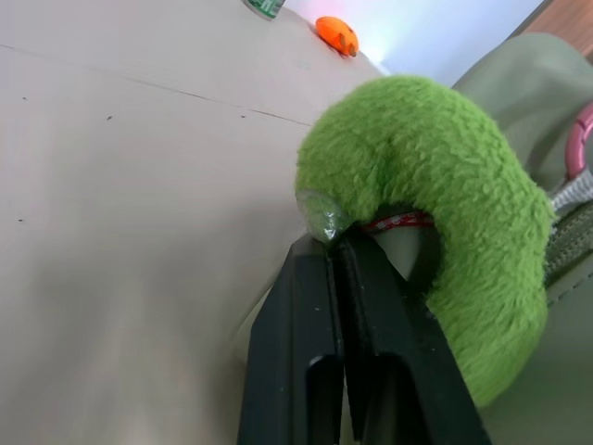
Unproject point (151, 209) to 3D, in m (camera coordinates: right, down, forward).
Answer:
(-0.071, -0.006, 0.176)

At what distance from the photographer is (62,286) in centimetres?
12.8

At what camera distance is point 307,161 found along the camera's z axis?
84mm

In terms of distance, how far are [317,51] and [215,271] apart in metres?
0.566

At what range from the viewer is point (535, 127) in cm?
11.7

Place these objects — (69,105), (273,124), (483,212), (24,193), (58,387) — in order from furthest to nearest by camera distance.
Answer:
1. (273,124)
2. (69,105)
3. (24,193)
4. (58,387)
5. (483,212)

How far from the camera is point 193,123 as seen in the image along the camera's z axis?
0.248m

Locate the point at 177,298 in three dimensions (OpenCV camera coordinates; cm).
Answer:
(-5.0, 3.2, 15.2)

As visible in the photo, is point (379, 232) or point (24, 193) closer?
point (379, 232)

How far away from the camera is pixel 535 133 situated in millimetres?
114

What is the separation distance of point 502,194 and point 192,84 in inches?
10.46

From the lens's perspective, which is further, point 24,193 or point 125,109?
point 125,109

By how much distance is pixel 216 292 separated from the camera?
0.165m

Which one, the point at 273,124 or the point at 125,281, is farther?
the point at 273,124

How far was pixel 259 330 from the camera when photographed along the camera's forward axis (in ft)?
0.207

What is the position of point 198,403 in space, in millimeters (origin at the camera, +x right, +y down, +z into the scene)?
(-36, 65, 129)

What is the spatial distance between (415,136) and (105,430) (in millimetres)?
120

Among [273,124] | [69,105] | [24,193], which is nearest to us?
[24,193]

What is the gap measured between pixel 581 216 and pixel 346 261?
6.2 centimetres

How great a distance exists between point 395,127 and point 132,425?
117 mm

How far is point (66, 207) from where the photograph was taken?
0.150m

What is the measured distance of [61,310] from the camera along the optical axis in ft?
0.401

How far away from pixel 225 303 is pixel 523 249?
0.407 ft
